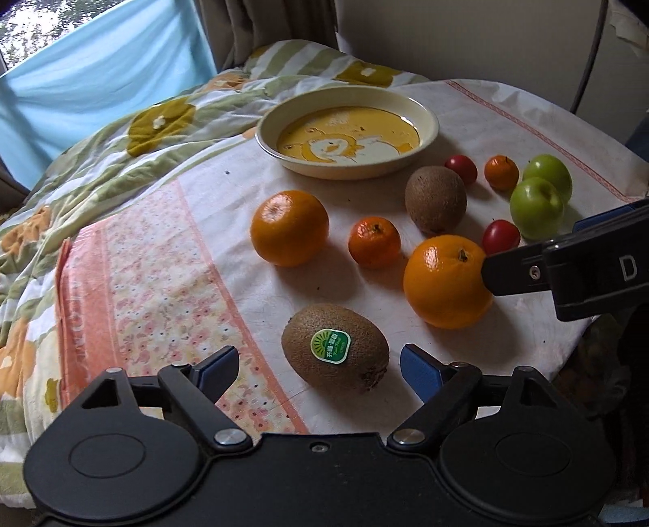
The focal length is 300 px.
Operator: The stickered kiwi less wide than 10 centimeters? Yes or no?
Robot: yes
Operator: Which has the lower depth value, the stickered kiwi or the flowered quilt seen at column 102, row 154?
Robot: stickered kiwi
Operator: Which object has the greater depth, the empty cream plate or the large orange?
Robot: empty cream plate
